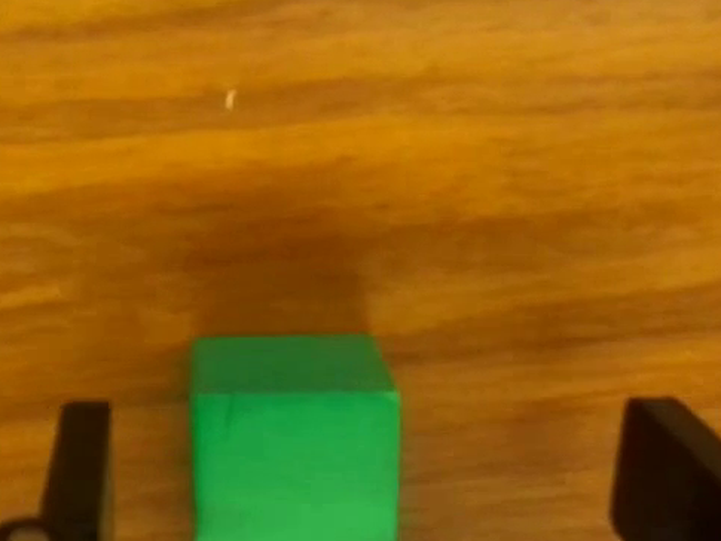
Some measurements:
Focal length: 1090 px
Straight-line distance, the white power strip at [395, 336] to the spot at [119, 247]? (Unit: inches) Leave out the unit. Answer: no white power strip in view
